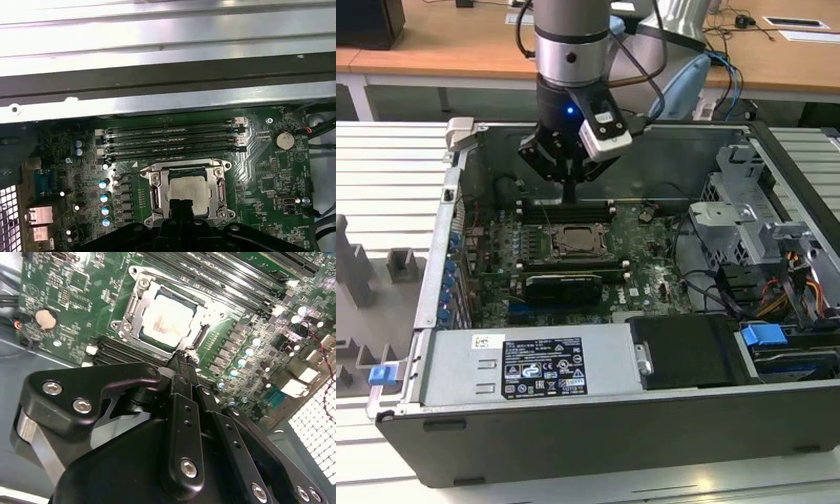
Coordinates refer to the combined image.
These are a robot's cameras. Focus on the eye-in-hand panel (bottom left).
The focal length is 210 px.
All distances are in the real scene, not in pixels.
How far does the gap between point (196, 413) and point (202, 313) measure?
0.446 feet

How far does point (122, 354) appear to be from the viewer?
0.754 ft

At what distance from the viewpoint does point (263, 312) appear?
19.8cm

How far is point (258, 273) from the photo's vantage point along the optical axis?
186 millimetres

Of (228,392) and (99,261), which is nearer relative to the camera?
(99,261)

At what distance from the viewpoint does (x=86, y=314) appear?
211 mm

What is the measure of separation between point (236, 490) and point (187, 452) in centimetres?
1.9

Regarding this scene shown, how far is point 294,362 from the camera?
0.737 feet

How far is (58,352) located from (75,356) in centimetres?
1.9

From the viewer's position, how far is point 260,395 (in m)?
0.256

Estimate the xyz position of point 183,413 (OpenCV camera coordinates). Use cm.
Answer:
(0.7, 1.5, 8.7)

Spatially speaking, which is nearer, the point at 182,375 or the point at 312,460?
the point at 182,375

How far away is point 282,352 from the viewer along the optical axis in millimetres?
227

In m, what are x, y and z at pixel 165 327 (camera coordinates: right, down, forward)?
(-0.001, -0.050, 0.208)

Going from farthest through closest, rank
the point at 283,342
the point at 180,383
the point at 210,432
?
the point at 283,342
the point at 180,383
the point at 210,432

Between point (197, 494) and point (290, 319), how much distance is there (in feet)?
0.683

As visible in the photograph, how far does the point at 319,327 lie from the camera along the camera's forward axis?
0.206 m

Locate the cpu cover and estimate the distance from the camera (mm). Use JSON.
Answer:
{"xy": [205, 310], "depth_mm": 200}
